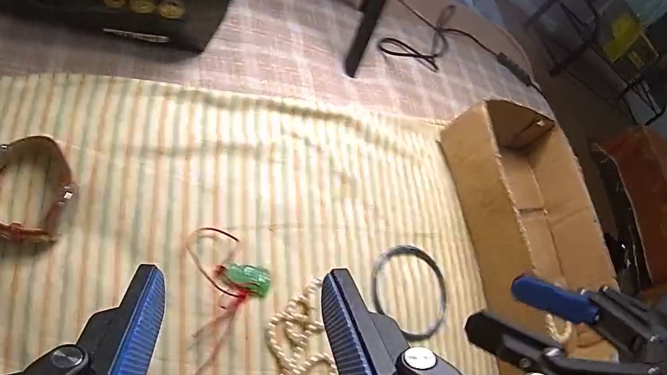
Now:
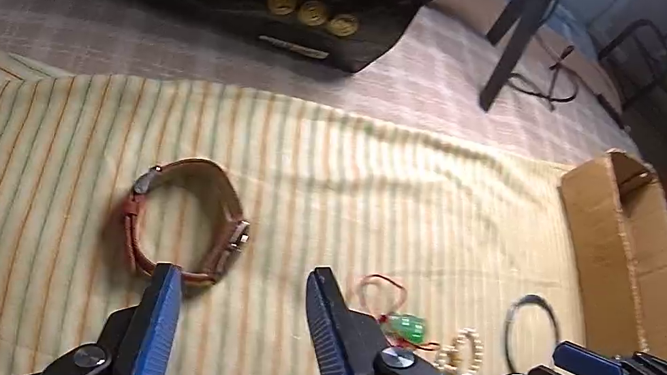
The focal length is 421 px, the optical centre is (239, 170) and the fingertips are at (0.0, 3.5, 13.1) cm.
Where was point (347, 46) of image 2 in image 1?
[186, 28]
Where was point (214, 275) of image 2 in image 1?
[48, 230]
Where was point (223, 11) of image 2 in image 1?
[70, 12]
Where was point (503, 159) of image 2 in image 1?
[364, 117]
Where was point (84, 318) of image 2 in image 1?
out of view
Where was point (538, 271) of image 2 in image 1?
[413, 223]
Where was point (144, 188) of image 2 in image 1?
out of view
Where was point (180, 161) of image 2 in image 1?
[22, 139]
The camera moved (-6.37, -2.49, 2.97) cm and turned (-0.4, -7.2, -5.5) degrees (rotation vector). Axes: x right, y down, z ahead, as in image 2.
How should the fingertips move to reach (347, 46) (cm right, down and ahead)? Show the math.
Match in image 1: (186, 28)
Lens distortion: too large to triangulate
Depth by eye: about 25.5 cm
Right of the camera: about 7.0 cm
Down from the camera: about -7.9 cm
From the fingertips = (right, down, depth) - fingertips = (7.0, -7.9, 25.5) - (0.0, 3.5, 13.1) = (7.0, -11.4, 12.4) cm
Between the fingers? no
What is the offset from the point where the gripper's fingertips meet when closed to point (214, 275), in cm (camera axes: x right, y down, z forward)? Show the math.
Match in image 1: (48, 230)
Lens distortion: too large to triangulate
Depth by eye: about 17.9 cm
Right of the camera = (x - centre x) * depth / focal length = (214 - 239) * 17.9 / 421 = -1.1 cm
Down from the camera = (y - centre y) * depth / focal length = (275 - 170) * 17.9 / 421 = 4.5 cm
From the fingertips = (right, down, depth) - fingertips = (-1.1, 4.5, 17.9) - (0.0, 3.5, 13.1) = (-1.1, 1.0, 4.8) cm
Between the fingers? no
